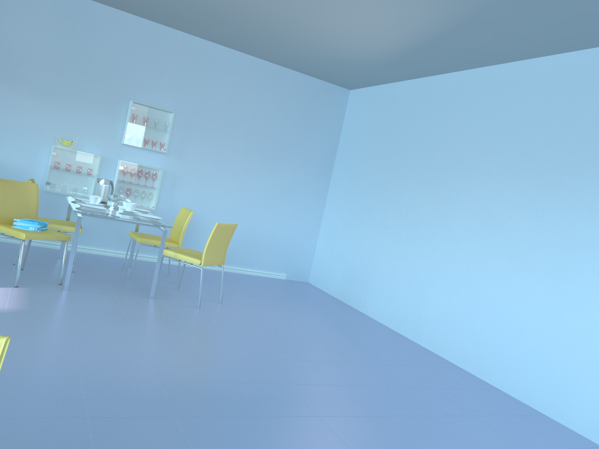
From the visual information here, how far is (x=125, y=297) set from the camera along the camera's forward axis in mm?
3953

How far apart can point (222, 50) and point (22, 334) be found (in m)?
3.97

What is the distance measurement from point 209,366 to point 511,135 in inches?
113

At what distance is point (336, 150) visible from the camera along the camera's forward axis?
6.57 meters

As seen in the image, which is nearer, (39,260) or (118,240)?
(39,260)

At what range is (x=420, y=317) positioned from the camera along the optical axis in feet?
15.0

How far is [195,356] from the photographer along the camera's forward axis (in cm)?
298

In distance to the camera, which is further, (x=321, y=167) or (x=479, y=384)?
(x=321, y=167)

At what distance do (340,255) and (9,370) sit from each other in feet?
13.6

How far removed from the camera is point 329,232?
6.38m

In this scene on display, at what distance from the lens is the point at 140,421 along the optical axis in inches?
82.4

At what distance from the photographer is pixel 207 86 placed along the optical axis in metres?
5.74

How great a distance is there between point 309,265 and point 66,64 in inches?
140

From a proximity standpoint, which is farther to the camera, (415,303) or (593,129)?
(415,303)

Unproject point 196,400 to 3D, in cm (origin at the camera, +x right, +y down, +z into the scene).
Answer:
(-48, 82, 241)

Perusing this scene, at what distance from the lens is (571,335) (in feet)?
10.6

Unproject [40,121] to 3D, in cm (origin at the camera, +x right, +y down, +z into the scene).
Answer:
(-253, -101, 506)

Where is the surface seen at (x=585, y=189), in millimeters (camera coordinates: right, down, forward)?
(1874, -232, 3395)

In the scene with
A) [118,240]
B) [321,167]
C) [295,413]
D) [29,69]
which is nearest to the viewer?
[295,413]

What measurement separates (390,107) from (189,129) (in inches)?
87.4

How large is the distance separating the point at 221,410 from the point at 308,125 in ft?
14.8

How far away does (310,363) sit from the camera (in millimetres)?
3327

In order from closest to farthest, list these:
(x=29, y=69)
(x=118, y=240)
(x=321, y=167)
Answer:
1. (x=29, y=69)
2. (x=118, y=240)
3. (x=321, y=167)
